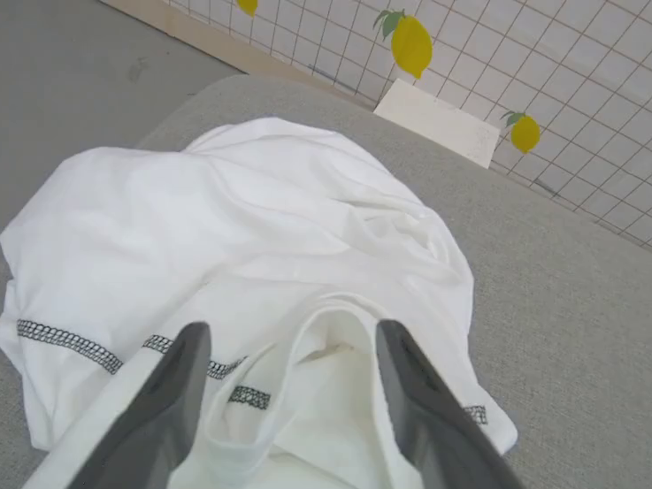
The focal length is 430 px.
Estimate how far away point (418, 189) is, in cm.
33.9
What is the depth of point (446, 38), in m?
0.732
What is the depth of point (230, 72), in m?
0.973
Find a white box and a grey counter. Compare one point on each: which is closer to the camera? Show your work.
White box: pixel (440, 124), depth ≈ 77.6 cm
Grey counter: pixel (641, 425), depth ≈ 25.9 cm
Comparison: 25.9 < 77.6
Closer: grey counter
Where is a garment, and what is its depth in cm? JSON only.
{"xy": [242, 230], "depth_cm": 24.7}
